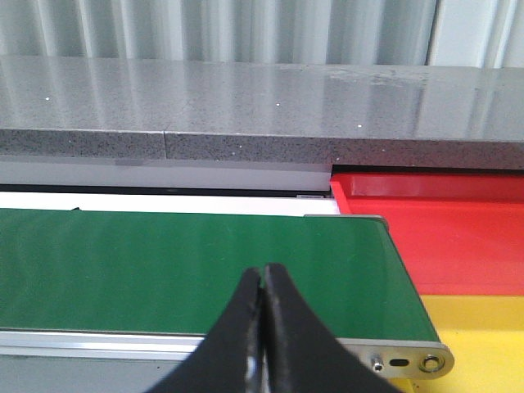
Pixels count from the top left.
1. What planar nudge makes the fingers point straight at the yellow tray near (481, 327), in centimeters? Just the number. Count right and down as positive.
(+18.2, +15.6)
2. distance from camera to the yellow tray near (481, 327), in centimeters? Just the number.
33.6
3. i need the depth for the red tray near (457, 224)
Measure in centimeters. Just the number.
49.1
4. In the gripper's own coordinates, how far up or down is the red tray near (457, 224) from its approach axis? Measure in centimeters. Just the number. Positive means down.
+14.3
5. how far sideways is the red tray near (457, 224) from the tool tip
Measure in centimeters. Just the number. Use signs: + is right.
+23.8
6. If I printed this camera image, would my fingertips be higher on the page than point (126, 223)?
no
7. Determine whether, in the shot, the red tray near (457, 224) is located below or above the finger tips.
above
